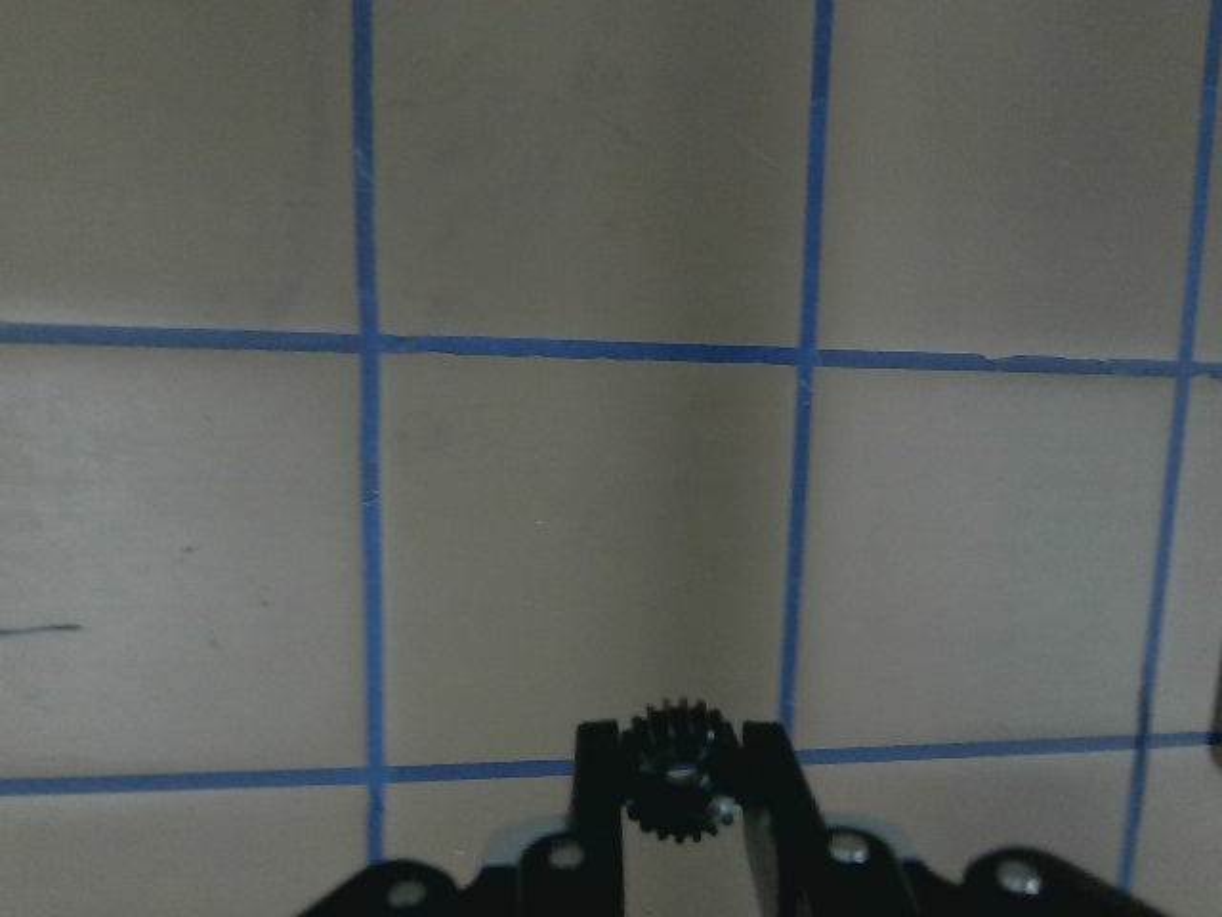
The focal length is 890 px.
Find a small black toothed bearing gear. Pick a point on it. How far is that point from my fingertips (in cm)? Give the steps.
Where the fingertips would meet: at (680, 778), depth ≈ 16.0 cm
Small black toothed bearing gear: at (680, 749), depth ≈ 15.3 cm
Ahead = object depth - fingertip depth = 15.3 - 16.0 = -0.7 cm
Right of the fingertips ≈ 0.0 cm
Down from the fingertips ≈ -0.8 cm
Straight-line distance = √(ahead² + right² + down²) = √((-0.7)² + 0.0² + (-0.8)²) = 1.1 cm
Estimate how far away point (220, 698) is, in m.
0.481
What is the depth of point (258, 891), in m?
0.502
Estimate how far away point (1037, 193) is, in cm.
50.4
